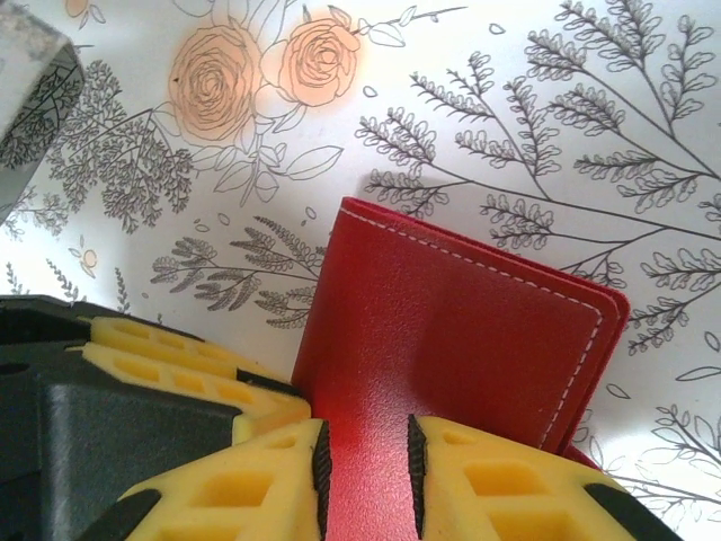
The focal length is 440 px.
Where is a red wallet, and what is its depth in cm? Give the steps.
Pixel: (432, 321)
Endpoints: (299, 355), (569, 443)
Size in the image = √((569 - 299)² + (443 - 355)²) = 284 px
True size ≈ 7.5 cm
Distance from the camera = focal length · true size / size in the image = 440 · 7.5 / 284 = 11.6 cm
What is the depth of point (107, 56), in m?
0.169
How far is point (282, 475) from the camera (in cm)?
6.7
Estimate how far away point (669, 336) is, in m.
0.105
